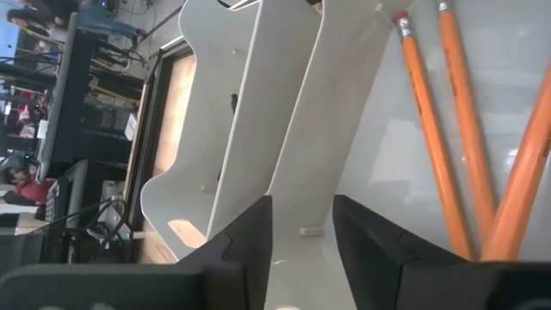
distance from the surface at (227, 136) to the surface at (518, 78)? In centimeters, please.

24 cm

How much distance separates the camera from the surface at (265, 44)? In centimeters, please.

15 cm

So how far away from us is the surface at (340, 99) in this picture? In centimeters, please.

17 cm

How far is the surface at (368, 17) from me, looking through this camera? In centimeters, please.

15 cm

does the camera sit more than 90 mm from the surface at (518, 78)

yes

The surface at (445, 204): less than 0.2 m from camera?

yes

